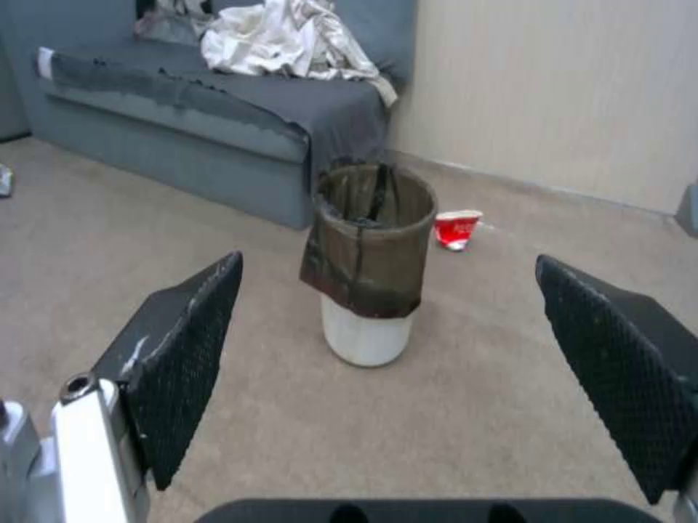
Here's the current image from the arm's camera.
The depth of the point at (x=522, y=87) is 1373 mm.
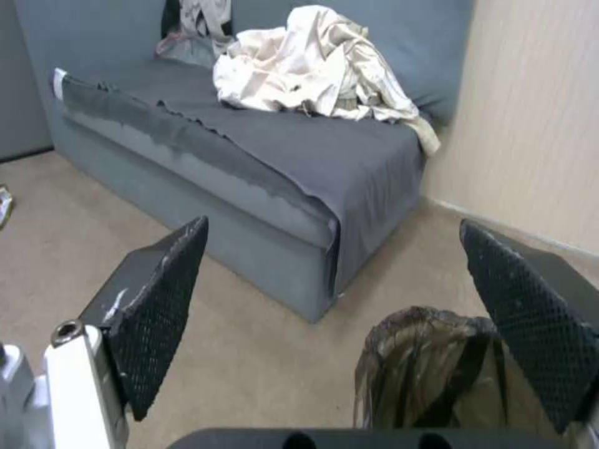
The depth of the point at (x=347, y=378) is 618 mm.
